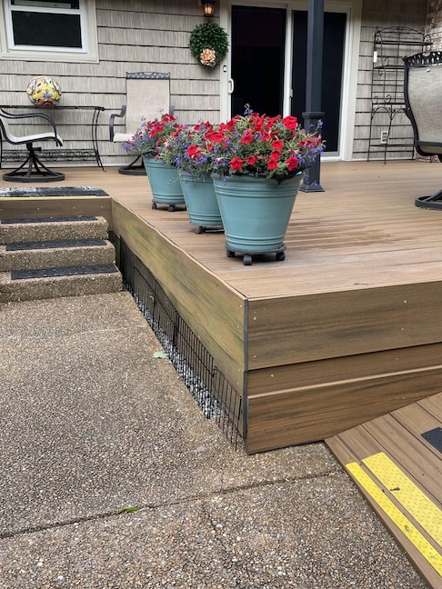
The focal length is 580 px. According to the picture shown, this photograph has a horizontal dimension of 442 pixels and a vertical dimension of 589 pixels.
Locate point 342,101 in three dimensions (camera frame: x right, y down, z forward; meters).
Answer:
(1.53, -2.43, 7.31)

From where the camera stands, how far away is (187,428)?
209 centimetres

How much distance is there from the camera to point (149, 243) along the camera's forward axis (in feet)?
10.3

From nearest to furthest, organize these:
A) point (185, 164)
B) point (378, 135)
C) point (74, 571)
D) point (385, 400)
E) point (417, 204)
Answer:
point (74, 571) < point (385, 400) < point (185, 164) < point (417, 204) < point (378, 135)

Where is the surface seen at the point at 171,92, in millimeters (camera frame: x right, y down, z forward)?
(-560, -2294, 6629)

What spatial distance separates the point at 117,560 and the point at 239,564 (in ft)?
0.99

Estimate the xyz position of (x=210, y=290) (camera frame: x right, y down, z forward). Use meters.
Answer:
(-0.04, -0.01, 2.12)

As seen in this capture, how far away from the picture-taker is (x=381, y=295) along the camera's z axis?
6.26 ft

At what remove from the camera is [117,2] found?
6.25 meters

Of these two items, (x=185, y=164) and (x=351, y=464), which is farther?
(x=185, y=164)

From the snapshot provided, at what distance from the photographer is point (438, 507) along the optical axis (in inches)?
61.7

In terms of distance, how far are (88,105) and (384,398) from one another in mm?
5420

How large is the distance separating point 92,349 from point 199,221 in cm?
80

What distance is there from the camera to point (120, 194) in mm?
4383

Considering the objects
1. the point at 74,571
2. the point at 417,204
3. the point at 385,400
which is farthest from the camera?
the point at 417,204

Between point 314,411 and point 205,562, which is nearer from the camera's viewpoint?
point 205,562

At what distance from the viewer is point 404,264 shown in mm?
2202

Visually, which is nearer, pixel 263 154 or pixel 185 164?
pixel 263 154

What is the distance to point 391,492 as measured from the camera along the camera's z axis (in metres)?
1.67

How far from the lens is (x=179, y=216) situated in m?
3.33

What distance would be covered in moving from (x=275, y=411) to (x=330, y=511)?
0.37 metres

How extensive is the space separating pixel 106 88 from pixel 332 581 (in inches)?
238

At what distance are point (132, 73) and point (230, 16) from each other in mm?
1324
